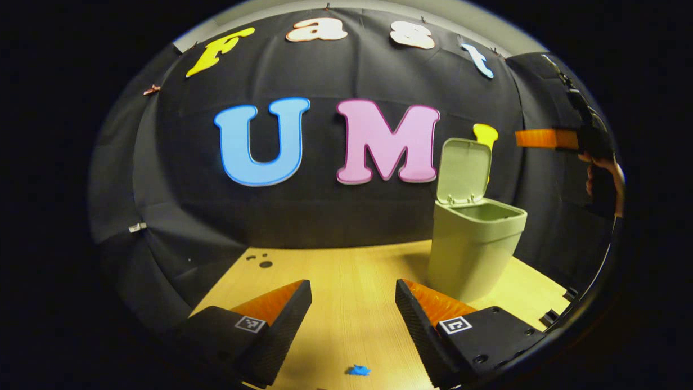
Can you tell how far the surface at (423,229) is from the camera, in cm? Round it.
67
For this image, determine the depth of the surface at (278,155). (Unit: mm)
532
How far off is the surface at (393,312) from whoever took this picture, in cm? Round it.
34
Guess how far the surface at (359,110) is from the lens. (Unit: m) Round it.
0.52
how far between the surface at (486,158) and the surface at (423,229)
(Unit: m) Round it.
0.40
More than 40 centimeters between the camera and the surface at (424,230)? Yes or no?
yes
